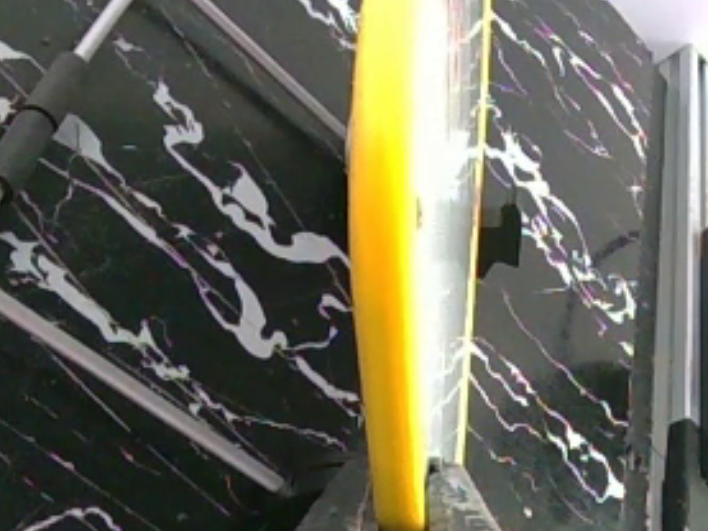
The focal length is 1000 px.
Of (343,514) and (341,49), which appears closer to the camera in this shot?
(343,514)

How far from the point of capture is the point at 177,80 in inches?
13.11

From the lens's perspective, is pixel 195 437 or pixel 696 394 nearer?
pixel 195 437

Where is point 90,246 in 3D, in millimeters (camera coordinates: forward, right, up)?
(276, -71, 5)

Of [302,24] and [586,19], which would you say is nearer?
[302,24]

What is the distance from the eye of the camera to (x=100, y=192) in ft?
0.943

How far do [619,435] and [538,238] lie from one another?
0.315 ft

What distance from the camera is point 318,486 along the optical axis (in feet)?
0.954

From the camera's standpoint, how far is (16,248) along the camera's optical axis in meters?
0.259

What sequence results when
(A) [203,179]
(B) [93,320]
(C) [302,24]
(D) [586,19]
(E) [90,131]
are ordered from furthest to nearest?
(D) [586,19] → (C) [302,24] → (A) [203,179] → (E) [90,131] → (B) [93,320]

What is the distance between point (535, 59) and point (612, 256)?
118 mm

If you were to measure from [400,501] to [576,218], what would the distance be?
0.396m

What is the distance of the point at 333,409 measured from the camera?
310mm

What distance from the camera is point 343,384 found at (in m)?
0.319

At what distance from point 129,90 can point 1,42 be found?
0.040 metres

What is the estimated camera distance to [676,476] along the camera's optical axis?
0.436 m

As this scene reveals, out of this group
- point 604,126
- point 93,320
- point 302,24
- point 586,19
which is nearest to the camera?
point 93,320

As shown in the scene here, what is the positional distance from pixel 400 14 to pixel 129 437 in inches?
7.37

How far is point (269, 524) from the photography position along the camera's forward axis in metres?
0.271

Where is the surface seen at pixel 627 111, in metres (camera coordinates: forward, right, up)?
(0.606, 0.166, 0.093)

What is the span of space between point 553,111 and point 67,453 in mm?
358

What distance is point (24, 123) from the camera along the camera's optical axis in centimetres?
27.4

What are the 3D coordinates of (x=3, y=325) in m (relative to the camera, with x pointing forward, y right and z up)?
(0.246, -0.085, -0.015)
